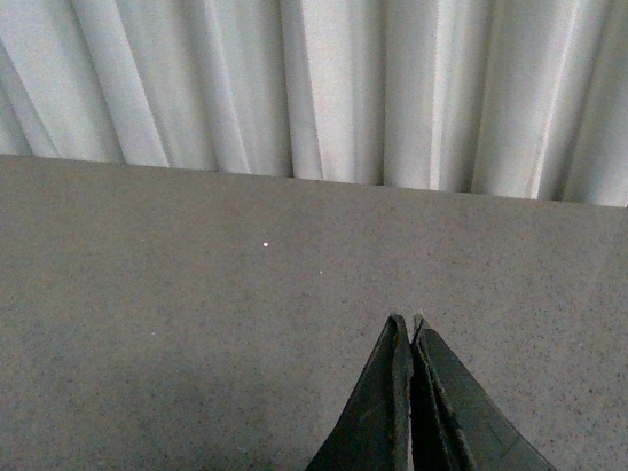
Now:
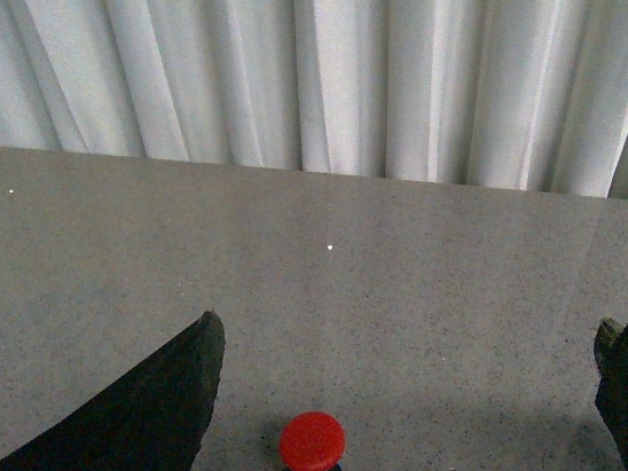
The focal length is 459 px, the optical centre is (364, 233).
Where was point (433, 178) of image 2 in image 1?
[436, 186]
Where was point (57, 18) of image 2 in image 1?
[15, 12]
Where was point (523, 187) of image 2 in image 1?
[534, 196]
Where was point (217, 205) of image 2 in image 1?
[198, 219]
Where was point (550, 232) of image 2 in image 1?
[566, 249]
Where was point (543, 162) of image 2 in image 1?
[557, 168]
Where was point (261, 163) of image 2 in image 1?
[248, 170]
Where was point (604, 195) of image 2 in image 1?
[624, 204]
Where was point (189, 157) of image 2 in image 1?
[170, 163]
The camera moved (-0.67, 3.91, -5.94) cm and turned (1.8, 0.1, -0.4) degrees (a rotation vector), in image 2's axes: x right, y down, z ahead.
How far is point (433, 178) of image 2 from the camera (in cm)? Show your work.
In image 1: (436, 186)
Lens distortion: small
With the camera's turn undone = (436, 186) rotated by (-1.8, -0.1, 0.4) degrees = (435, 201)
Shift in y = 201 − 178 = 23 px
Pixels from centre = 201 − 233 = -32 px
Depth = (focal length × move down − pixels from centre × move ahead) / shift = (459 × 3.91 − (-32) × (-5.94)) / 23 = (1794.69 − 190.08) / 23 = 1604.61 / 23 = 69.8 cm
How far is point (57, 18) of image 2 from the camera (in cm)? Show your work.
In image 1: (15, 12)
Lens distortion: small
With the camera's turn undone = (15, 12) rotated by (-1.8, -0.1, 0.4) degrees = (20, 27)
Shift in x = 20 − 57 = -37 px
Pixels from centre = 20 − 364 = -344 px
Depth = (focal length × move right − pixels from centre × move ahead) / shift = (459 × (-0.67) − (-344) × (-5.94)) / (-37) = (-307.53 − 2043.36) / (-37) = -2350.89 / (-37) = 63.5 cm
